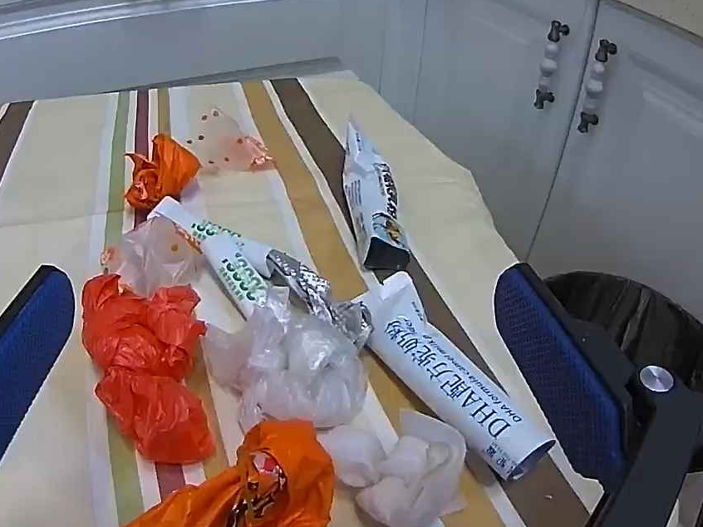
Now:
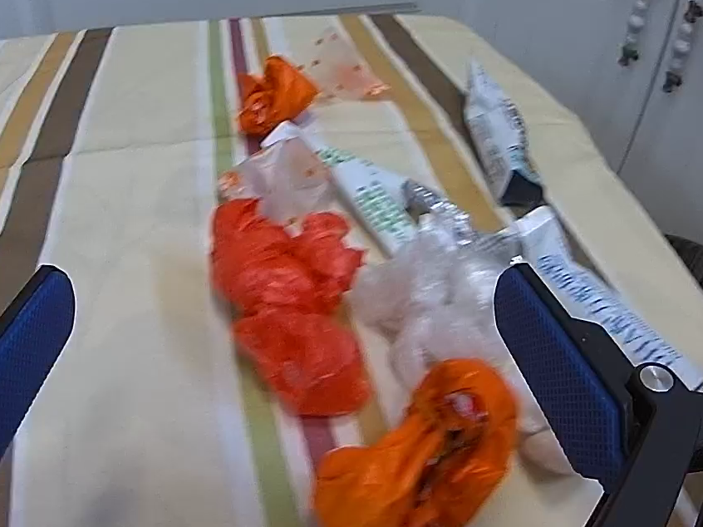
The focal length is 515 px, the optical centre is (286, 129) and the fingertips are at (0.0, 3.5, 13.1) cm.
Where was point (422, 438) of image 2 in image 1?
[226, 487]
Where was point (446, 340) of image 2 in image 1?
[279, 401]
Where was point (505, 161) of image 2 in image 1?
[368, 229]
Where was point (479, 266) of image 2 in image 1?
[314, 335]
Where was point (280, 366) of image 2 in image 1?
[131, 421]
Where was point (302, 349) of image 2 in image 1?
[145, 406]
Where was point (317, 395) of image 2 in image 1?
[158, 446]
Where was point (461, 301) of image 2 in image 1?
[295, 367]
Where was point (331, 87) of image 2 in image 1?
[218, 160]
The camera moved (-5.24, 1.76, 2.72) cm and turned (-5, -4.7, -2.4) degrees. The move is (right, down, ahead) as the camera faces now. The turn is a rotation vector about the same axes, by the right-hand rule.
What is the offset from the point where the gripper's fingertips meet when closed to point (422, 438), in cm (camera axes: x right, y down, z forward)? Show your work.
In image 1: (226, 487)
Lens distortion: too large to triangulate
Depth ≈ 12.4 cm
Right of the camera ≈ 3.9 cm
Down from the camera ≈ 8.8 cm
Offset = (right, down, depth) - fingertips = (3.9, 8.8, 12.4) - (0.0, 3.5, 13.1) = (3.9, 5.3, -0.7) cm
Between the fingers? no
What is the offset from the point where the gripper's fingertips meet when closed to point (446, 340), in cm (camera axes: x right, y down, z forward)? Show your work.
In image 1: (279, 401)
Lens distortion: too large to triangulate
Depth ≈ 18.1 cm
Right of the camera ≈ 6.2 cm
Down from the camera ≈ 8.2 cm
Offset = (right, down, depth) - fingertips = (6.2, 8.2, 18.1) - (0.0, 3.5, 13.1) = (6.2, 4.7, 5.0) cm
Between the fingers? no
